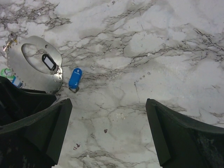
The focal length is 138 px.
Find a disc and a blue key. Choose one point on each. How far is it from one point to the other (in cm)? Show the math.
Disc: at (33, 66), depth ≈ 33.9 cm
Blue key: at (75, 77), depth ≈ 30.8 cm
Difference across the image ≈ 11.8 cm
Depth difference = 33.9 − 30.8 = 3.1 cm
Straight-line distance = √(difference across the image² + depth difference²) = √(11.8² + 3.1²) = 12.2 cm
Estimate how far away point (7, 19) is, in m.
0.352
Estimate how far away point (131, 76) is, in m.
0.285
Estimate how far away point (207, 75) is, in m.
0.252
